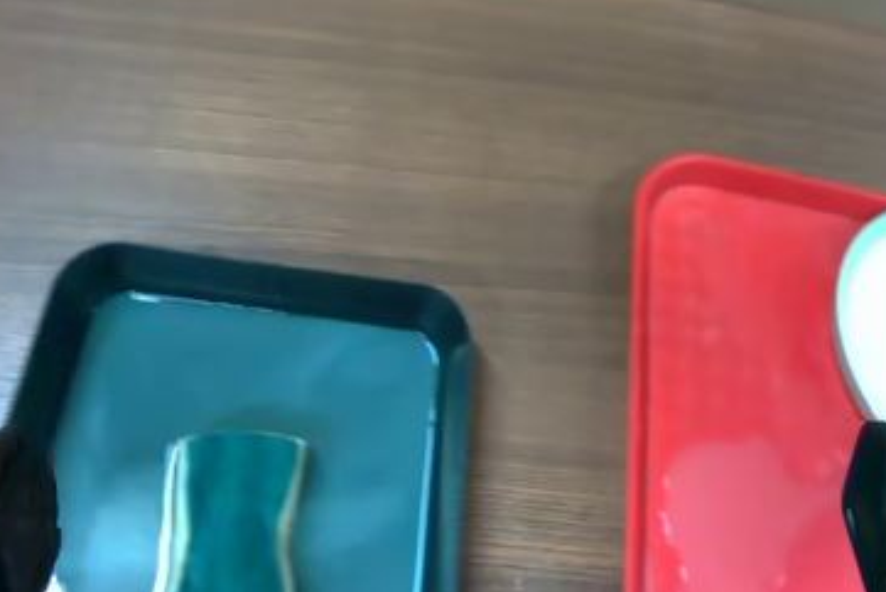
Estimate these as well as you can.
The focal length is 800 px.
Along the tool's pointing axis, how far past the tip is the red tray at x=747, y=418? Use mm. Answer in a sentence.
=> The fingertips would draw level with the red tray at x=747, y=418 after a forward move of 243 mm.
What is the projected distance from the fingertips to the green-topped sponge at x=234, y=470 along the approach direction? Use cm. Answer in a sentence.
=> The axial distance from the jaws to the green-topped sponge at x=234, y=470 is 17.2 cm.
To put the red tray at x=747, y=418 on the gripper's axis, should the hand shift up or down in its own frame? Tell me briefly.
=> Shift down.
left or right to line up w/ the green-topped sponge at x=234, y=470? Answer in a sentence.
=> To grasp the green-topped sponge at x=234, y=470, the jaws have to slide left.
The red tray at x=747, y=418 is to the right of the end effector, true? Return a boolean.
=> true
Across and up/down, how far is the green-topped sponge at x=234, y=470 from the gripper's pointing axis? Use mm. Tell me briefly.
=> Shift 89 mm left and 177 mm down.
